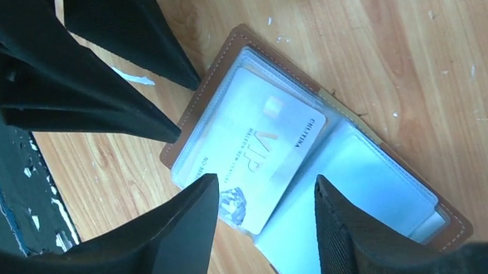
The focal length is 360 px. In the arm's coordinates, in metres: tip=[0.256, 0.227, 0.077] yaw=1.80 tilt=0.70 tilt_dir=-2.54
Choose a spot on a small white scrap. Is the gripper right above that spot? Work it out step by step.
Small white scrap: pixel (144, 81)
Where the gripper would land: (292, 153)
Gap right in the picture ≈ -0.102 m
Gap up in the picture ≈ 0.035 m
Picture right, in the arm's axes = (cos(yaw), sin(yaw)) = (cos(1.80), sin(1.80)) = (-0.227, 0.974)
Picture up, in the arm's axes = (-sin(yaw), cos(yaw)) = (-0.974, -0.227)
Move = gap right × picture right + gap up × picture up = -0.102 × (-0.227, 0.974) + 0.035 × (-0.974, -0.227) = (-0.011, -0.107) m
Target = tip + move = (0.256, 0.227) + (-0.011, -0.107) = (0.245, 0.120) m
Length of the move = √((-0.011)² + (-0.107)²) = 0.108 m
Lined up (within 0.02 m)? 0.108 ≥ 0.02, so no
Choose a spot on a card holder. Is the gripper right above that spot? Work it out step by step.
Card holder: pixel (347, 156)
Where the gripper would land: (292, 153)
Gap right in the picture ≈ 0.029 m
Gap up in the picture ≈ 0.001 m
Picture right, in the arm's axes = (cos(yaw), sin(yaw)) = (cos(1.80), sin(1.80)) = (-0.227, 0.974)
Picture up, in the arm's axes = (-sin(yaw), cos(yaw)) = (-0.974, -0.227)
Move = gap right × picture right + gap up × picture up = 0.029 × (-0.227, 0.974) + 0.001 × (-0.974, -0.227) = (-0.008, 0.028) m
Target = tip + move = (0.256, 0.227) + (-0.008, 0.028) = (0.248, 0.255) m
Length of the move = √((-0.008)² + 0.028²) = 0.029 m
Lined up (within 0.02 m)? 0.029 ≥ 0.02, so no
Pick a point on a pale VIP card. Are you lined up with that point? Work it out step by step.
Pale VIP card: pixel (264, 129)
Where the gripper would land: (292, 153)
Gap right in the picture ≈ -0.016 m
Gap up in the picture ≈ 0.012 m
Picture right, in the arm's axes = (cos(yaw), sin(yaw)) = (cos(1.80), sin(1.80)) = (-0.227, 0.974)
Picture up, in the arm's axes = (-sin(yaw), cos(yaw)) = (-0.974, -0.227)
Move = gap right × picture right + gap up × picture up = -0.016 × (-0.227, 0.974) + 0.012 × (-0.974, -0.227) = (-0.008, -0.018) m
Target = tip + move = (0.256, 0.227) + (-0.008, -0.018) = (0.248, 0.209) m
Length of the move = √((-0.008)² + (-0.018)²) = 0.01970 m
Lined up (within 0.02 m)? 0.01970 < 0.02, so yes
